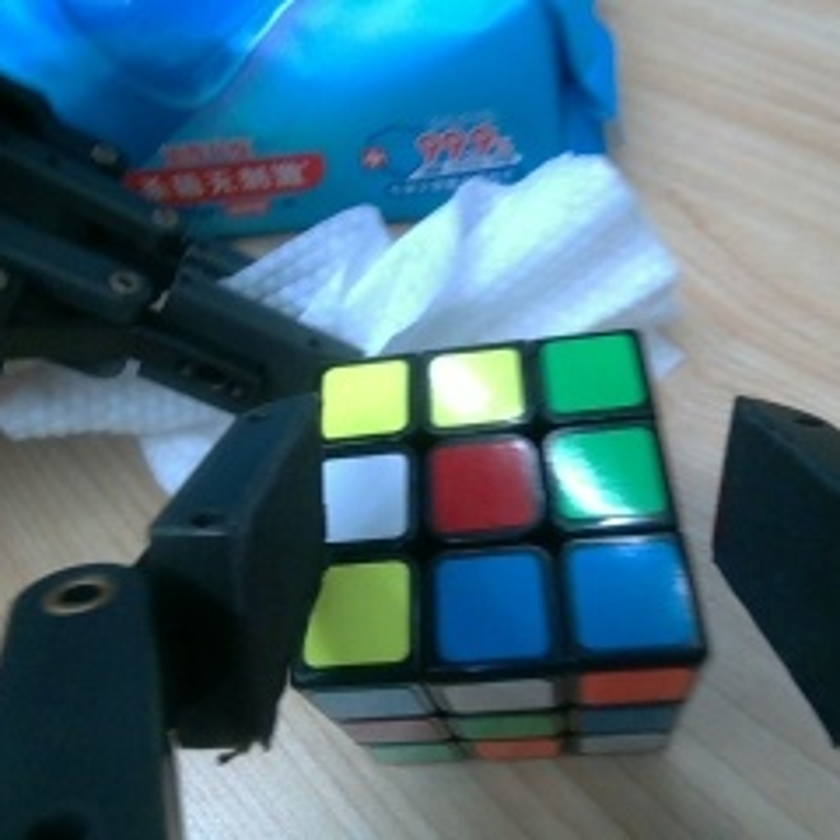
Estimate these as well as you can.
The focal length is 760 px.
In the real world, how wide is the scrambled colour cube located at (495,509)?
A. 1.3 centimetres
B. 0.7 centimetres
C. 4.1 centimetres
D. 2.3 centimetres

C.

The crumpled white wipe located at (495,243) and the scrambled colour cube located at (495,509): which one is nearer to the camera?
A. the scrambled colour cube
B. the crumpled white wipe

A.

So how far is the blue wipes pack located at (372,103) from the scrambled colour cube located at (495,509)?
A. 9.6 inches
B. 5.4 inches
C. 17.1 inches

B.

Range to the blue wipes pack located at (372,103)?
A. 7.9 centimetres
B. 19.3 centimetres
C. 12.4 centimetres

B.

